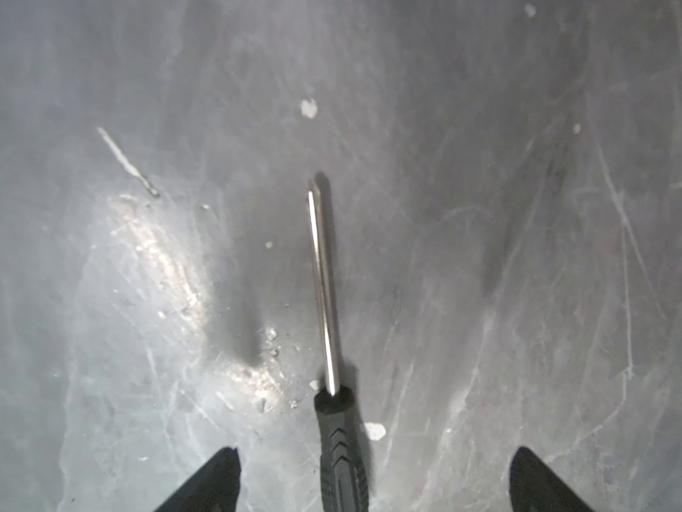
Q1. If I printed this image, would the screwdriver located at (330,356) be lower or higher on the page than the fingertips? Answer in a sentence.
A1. In the image, the screwdriver located at (330,356) appears higher than the fingertips.

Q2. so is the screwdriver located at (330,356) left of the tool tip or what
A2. yes

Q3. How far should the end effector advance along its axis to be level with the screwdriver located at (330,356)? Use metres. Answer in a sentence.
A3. Looking down the gripper's axis, the fingertips are behind the screwdriver located at (330,356) by 0.032 meters.

